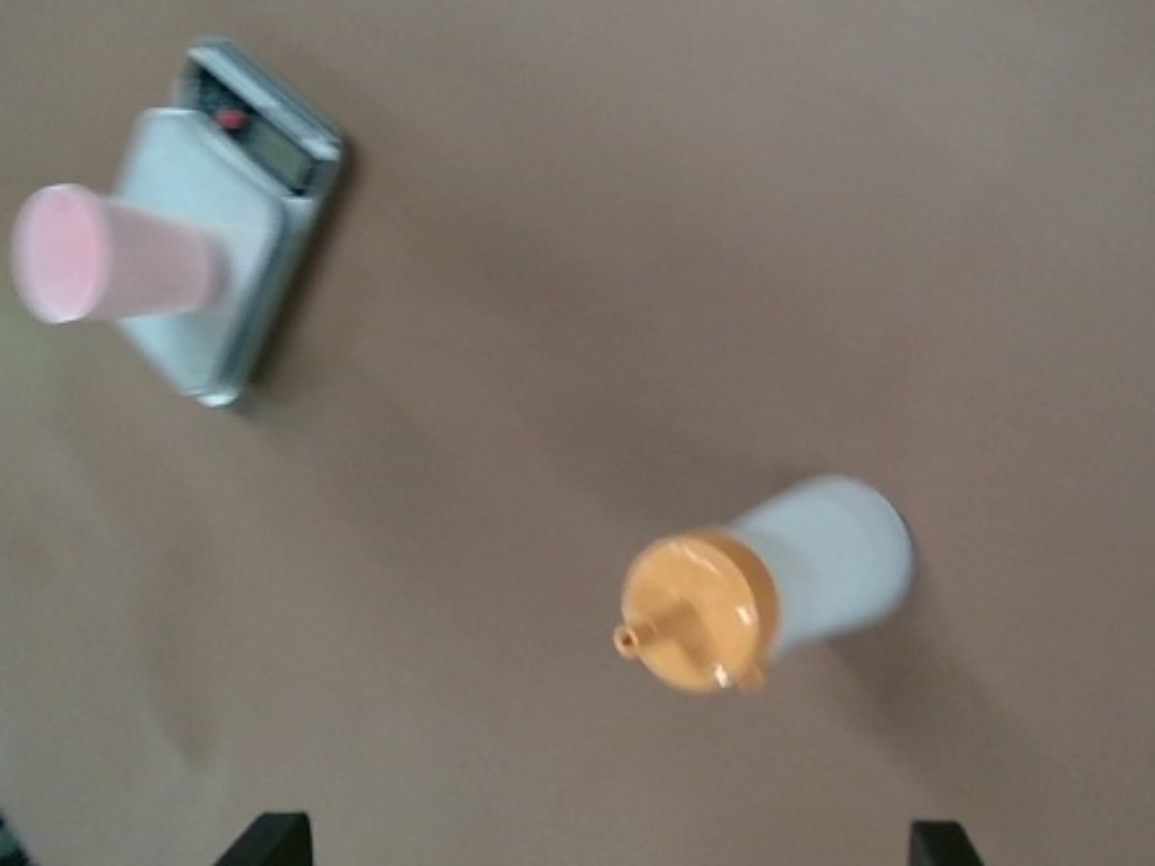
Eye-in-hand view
Pick right or left: which side of the cup is the bottle on in the image?
(A) left (B) right
=> B
quick depth q: does the bottle need to go farther from the cam or closer to the cam to get to the cup?
(A) closer (B) farther
=> B
The bottle remains still. In the picture, must the cup travel down or up to get to it?
(A) up (B) down
=> B
Would a 5 inches gap between the fingers be wide enough for the cup?
(A) Yes (B) No
=> A
